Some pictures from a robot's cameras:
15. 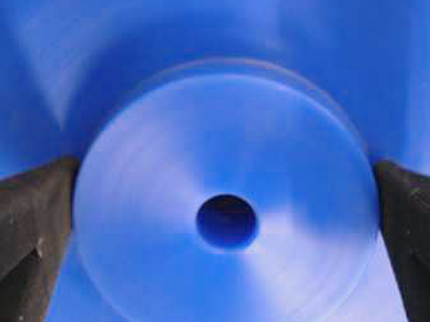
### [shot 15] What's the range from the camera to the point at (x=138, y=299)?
7.1 inches

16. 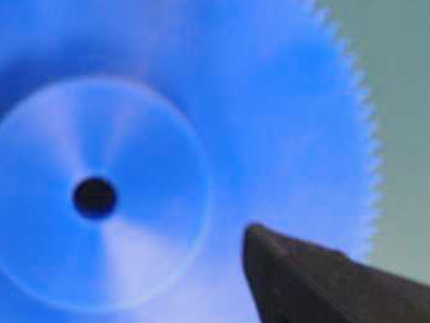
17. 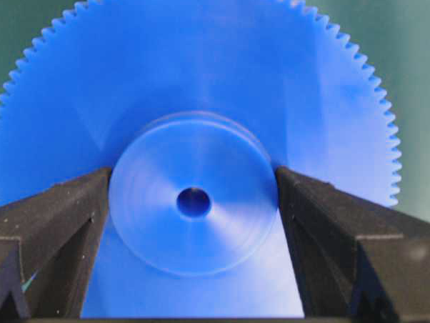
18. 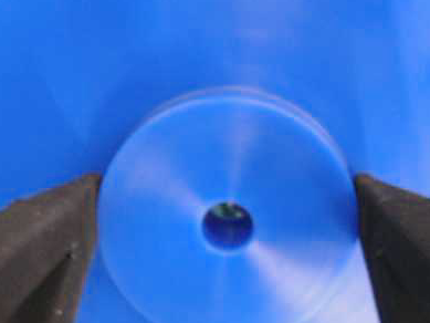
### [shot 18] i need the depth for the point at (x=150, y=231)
6.6 inches

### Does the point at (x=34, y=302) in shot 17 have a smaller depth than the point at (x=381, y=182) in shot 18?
Yes

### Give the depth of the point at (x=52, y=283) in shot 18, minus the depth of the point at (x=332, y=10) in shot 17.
-3.2 inches

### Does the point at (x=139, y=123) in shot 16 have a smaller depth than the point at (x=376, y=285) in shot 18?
No

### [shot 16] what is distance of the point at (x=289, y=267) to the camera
5.4 inches

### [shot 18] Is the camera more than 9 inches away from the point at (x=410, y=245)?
No

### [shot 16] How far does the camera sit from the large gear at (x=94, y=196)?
8.6 inches

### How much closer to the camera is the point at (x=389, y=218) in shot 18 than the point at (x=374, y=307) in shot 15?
2.2 inches

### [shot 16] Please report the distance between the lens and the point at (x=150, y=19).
8.5 inches

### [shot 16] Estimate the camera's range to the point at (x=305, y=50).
8.8 inches

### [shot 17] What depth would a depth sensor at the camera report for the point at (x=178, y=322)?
3.1 inches

